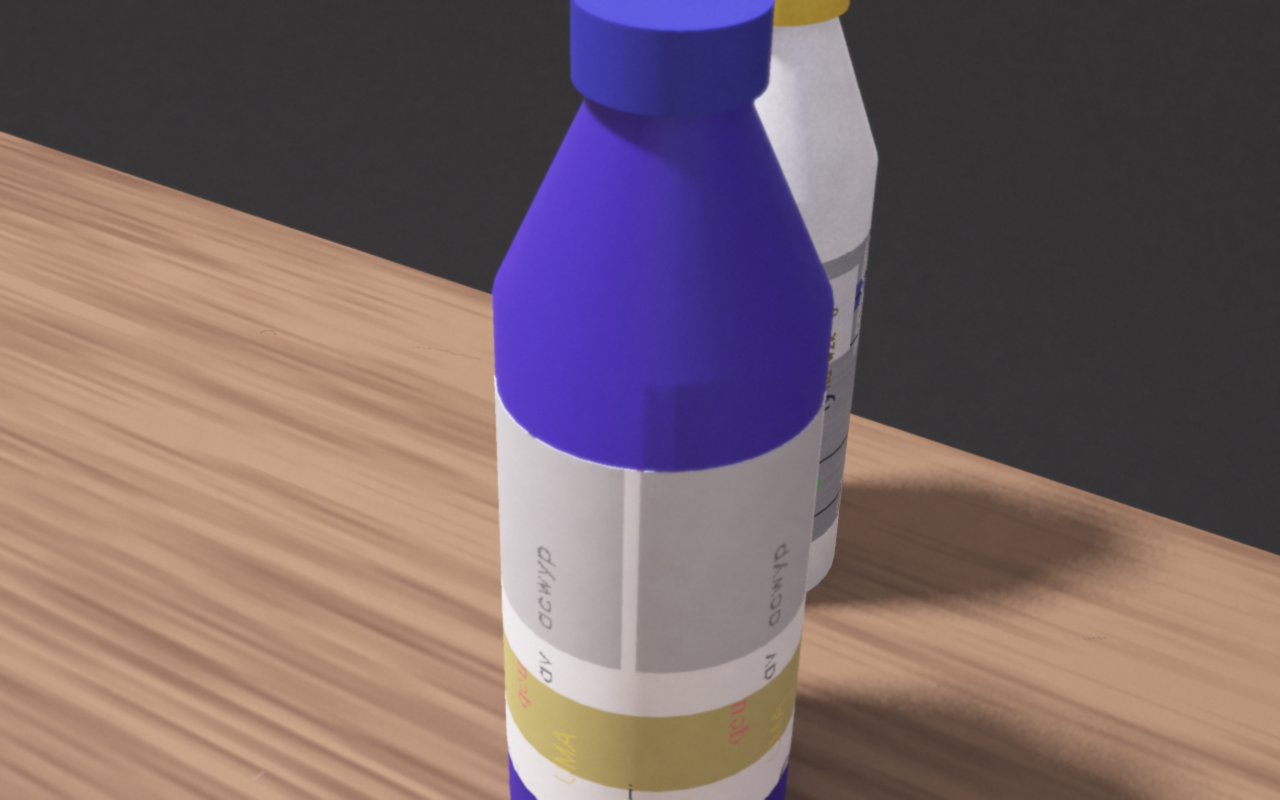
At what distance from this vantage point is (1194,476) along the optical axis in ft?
5.87

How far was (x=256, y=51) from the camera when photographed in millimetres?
2743

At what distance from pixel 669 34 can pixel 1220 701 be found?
21.1 cm

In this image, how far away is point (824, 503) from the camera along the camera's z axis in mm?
371

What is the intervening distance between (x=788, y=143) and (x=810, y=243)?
61mm

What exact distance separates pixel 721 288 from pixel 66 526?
0.724 feet

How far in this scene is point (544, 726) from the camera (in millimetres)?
295

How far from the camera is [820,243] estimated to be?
0.33 meters

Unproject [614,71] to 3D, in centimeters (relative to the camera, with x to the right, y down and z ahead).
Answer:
(-0.4, -4.7, 23.4)

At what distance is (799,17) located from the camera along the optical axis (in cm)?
30.8

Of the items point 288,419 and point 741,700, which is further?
point 288,419

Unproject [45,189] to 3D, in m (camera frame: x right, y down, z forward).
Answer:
(-0.199, -0.070, 0.546)

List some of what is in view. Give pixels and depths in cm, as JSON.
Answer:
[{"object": "bottle", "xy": [659, 422], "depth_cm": 24.9}]

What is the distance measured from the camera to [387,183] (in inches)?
92.23

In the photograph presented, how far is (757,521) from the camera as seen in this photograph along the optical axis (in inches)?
10.45

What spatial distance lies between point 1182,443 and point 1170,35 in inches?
51.14

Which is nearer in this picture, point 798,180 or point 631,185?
point 631,185

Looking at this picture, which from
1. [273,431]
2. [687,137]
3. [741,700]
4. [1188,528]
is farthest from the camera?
[273,431]
